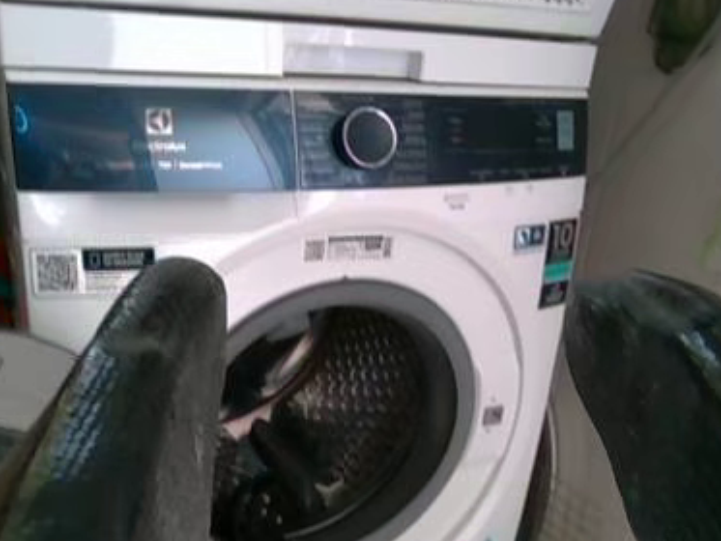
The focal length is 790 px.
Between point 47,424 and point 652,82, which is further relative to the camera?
point 652,82

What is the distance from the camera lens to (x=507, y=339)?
2.717 feet

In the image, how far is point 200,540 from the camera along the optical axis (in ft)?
0.26

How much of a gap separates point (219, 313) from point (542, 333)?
782 mm

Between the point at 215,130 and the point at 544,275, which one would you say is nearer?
the point at 215,130

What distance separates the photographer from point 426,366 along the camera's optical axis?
836 mm

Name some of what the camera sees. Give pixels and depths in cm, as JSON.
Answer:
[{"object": "drum", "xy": [354, 414], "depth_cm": 87.7}]

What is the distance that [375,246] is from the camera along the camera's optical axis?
0.71 meters

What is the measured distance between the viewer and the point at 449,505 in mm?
881

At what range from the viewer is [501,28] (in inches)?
28.71

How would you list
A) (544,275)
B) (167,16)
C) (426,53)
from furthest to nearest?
(544,275) → (426,53) → (167,16)

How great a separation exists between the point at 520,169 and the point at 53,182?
1.412ft

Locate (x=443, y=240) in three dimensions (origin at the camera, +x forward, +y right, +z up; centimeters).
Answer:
(74.1, 7.9, 2.7)

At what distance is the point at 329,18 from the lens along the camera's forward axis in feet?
2.13

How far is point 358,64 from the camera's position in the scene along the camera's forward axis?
67.1 centimetres

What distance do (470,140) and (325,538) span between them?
46.2 cm

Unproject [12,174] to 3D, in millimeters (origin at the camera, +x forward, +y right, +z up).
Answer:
(574, -259, 71)

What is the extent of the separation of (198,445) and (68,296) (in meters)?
0.56
